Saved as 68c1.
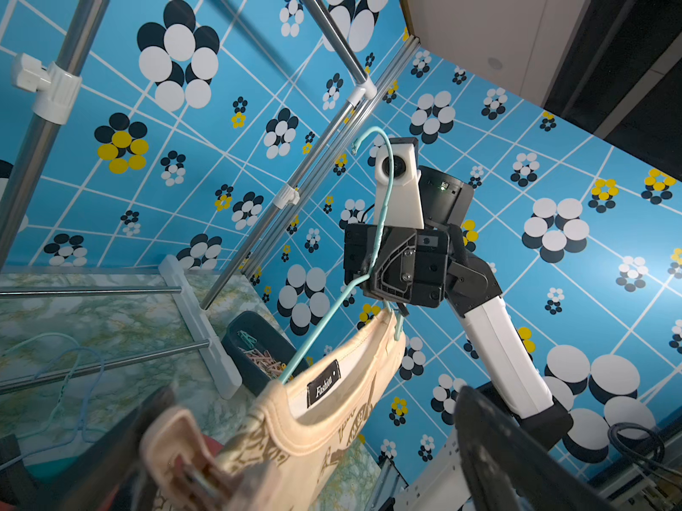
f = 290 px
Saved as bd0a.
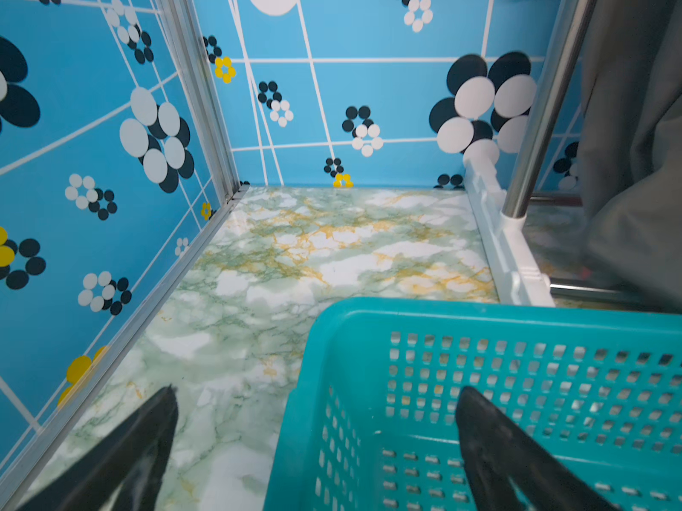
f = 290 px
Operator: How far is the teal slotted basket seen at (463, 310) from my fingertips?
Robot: Around 12.9 centimeters to the teal slotted basket seen at (463, 310).
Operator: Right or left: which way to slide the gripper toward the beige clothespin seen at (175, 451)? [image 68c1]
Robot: Pretty sure it's left.
